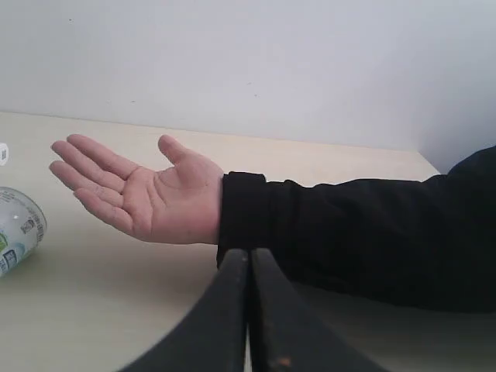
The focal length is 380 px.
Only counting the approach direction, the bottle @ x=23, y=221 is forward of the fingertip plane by 20.7 centimeters.
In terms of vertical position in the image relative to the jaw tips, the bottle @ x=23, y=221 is further up.
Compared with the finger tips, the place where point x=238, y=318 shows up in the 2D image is lower.
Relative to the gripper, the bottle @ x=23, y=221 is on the left.
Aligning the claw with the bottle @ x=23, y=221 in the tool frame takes 19.7 centimeters left and 8.7 centimeters down.
